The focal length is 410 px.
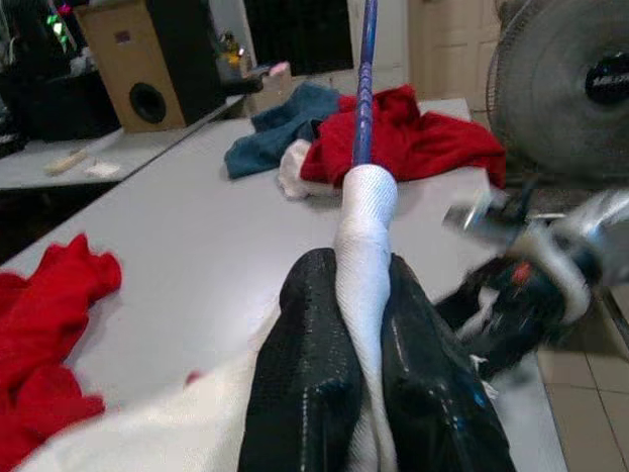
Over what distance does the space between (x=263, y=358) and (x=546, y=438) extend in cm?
29.4

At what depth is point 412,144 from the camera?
0.678 meters

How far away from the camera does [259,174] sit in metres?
0.776

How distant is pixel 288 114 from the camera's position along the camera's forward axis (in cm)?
87.2

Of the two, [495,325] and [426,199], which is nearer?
[495,325]

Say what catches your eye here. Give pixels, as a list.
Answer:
- bare blue rod [364, 86]

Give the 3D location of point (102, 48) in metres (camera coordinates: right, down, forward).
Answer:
(-0.579, -0.513, 1.109)

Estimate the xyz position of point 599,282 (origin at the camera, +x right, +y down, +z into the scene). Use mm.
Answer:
(199, 32, 282)

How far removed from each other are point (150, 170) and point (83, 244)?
0.340 meters

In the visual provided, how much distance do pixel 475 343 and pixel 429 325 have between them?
0.218 metres

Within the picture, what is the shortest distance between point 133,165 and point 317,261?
0.979 m

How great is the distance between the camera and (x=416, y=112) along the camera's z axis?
0.717 m

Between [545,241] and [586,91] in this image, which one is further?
[586,91]

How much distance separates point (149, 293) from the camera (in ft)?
1.646

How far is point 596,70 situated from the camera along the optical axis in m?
0.883

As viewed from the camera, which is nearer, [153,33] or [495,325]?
[495,325]

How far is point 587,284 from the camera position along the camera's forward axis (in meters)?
0.279

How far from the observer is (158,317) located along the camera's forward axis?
0.458 metres
